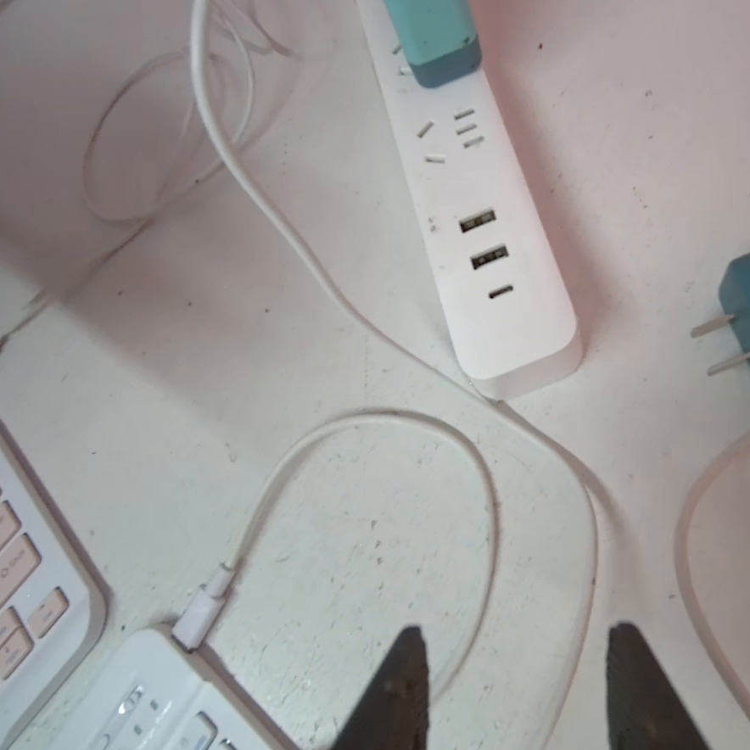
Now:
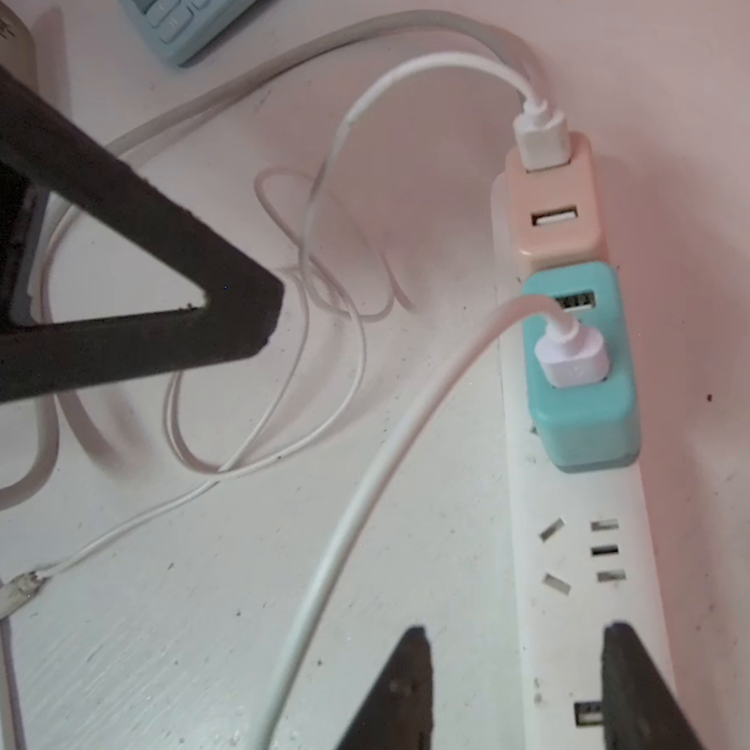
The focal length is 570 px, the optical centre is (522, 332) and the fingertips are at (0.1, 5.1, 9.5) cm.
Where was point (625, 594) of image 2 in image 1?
[487, 149]
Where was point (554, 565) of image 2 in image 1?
[431, 149]
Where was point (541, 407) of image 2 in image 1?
out of view
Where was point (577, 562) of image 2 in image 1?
[447, 143]
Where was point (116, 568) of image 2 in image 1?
[67, 316]
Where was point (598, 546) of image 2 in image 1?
[461, 128]
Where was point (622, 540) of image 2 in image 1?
[479, 121]
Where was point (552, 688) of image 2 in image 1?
[444, 221]
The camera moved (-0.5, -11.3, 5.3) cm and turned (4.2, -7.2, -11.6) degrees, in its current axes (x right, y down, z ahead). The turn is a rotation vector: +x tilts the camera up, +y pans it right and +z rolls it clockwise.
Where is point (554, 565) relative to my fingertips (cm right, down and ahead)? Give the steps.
Same point in image 1: (431, 149)
Lens distortion: small, but non-square pixels can throw off triangulation
Depth ≈ 16.5 cm
Right of the camera ≈ 0.9 cm
Down from the camera ≈ 6.3 cm
From the fingertips = (right, down, depth) − fingertips = (0.9, 6.3, 16.5) − (0.1, 5.1, 9.5) = (0.8, 1.2, 7.0) cm
If I closed now, would that point be between the fingertips? no
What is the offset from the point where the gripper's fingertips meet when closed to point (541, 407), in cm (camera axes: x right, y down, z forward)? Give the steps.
Same point in image 1: out of view, so can't triangulate
Depth ≈ 14.0 cm
Right of the camera = (x − centre x) × depth / focal length = (541 − 522) × 14.0 / 570 = 0.5 cm
Down from the camera = (y − centre y) × depth / focal length = (407 − 332) × 14.0 / 570 = 1.8 cm
From the fingertips = (right, down, depth) − fingertips = (0.5, 1.8, 14.0) − (0.1, 5.1, 9.5) = (0.4, -3.3, 4.5) cm
If I closed now, would that point be between the fingertips? no
